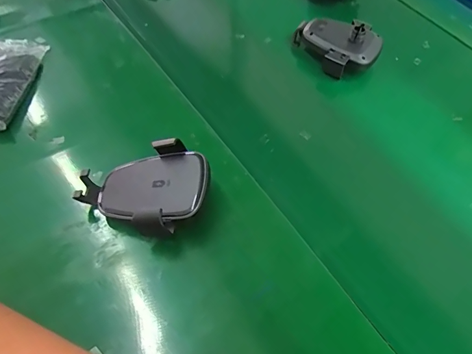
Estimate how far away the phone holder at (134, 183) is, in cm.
34.0
